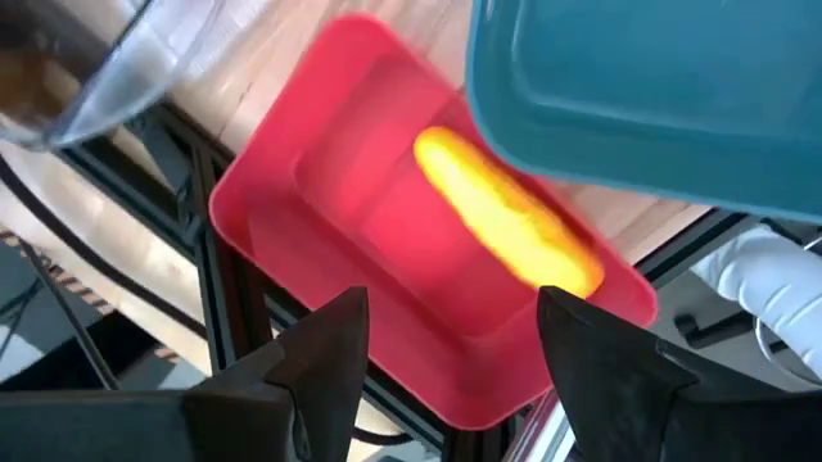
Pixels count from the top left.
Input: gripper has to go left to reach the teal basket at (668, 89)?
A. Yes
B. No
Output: B
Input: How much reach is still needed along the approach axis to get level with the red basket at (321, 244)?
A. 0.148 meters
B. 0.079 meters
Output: A
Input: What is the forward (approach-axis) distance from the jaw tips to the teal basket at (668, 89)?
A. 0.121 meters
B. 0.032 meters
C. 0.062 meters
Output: A
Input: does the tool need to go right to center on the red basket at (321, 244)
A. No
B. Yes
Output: A
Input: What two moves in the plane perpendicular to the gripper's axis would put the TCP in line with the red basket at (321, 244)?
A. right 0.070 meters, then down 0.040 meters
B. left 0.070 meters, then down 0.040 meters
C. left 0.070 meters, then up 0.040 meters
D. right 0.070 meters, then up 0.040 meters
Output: B
